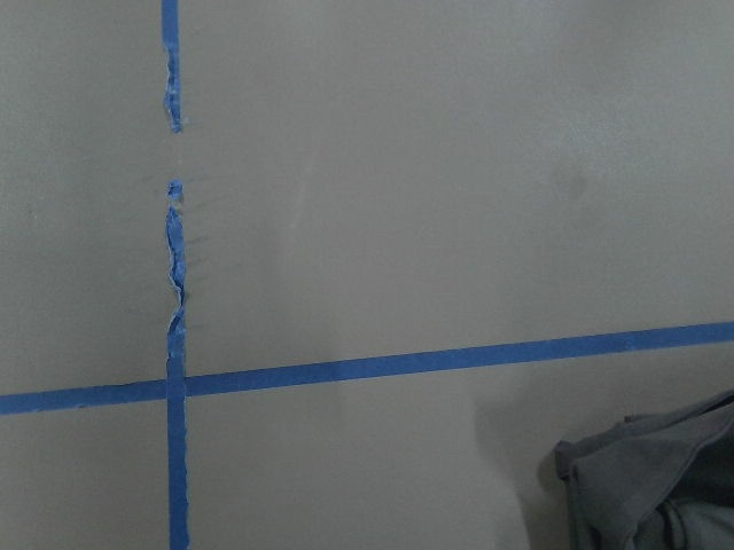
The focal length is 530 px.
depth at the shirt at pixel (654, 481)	234 mm.
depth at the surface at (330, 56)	317 mm.
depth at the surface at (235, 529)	261 mm.
